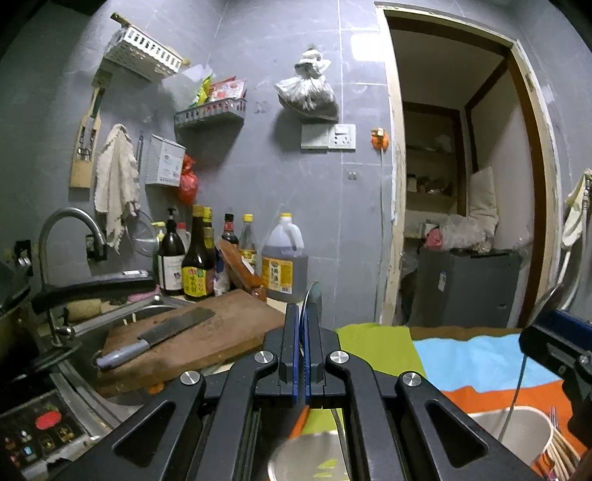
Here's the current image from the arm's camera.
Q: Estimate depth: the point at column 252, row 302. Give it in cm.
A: Roughly 50.7 cm.
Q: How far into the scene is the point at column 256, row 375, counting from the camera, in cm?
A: Approximately 6.8 cm.
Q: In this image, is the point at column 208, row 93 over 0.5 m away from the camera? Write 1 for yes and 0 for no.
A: 1
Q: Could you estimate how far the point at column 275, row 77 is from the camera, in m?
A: The point at column 275, row 77 sits about 0.718 m away.
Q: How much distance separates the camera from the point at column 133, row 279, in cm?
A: 21.7 cm.
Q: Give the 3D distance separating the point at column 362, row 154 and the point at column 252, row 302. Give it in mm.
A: Just about 526 mm.
